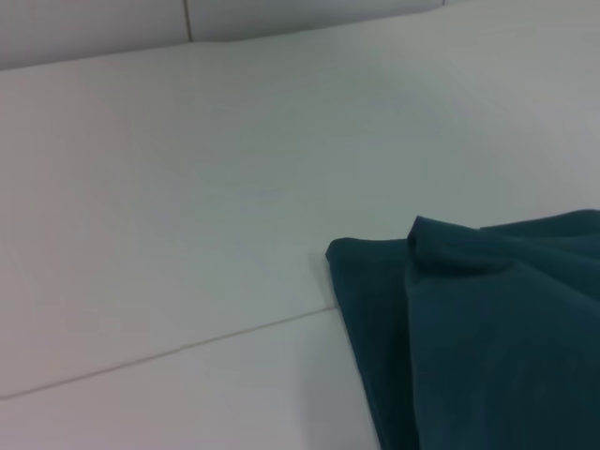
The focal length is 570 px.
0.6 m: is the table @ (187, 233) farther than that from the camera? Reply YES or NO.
NO
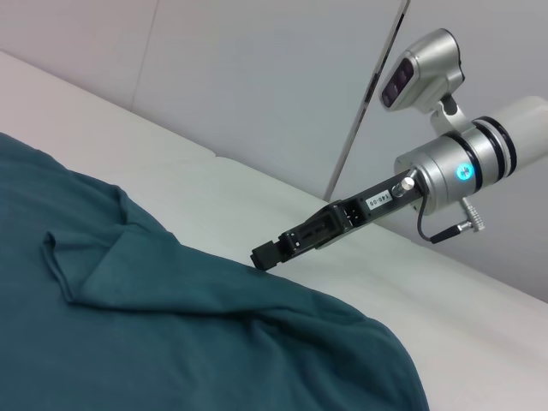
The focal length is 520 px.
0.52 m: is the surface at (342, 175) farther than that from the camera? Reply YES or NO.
YES
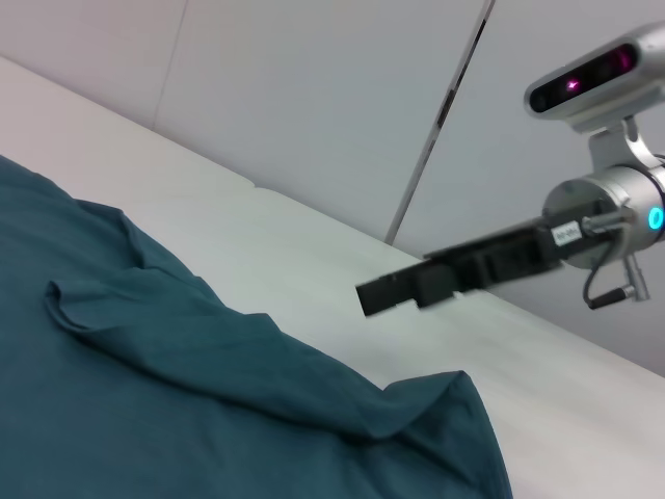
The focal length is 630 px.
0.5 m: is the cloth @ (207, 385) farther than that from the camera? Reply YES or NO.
NO
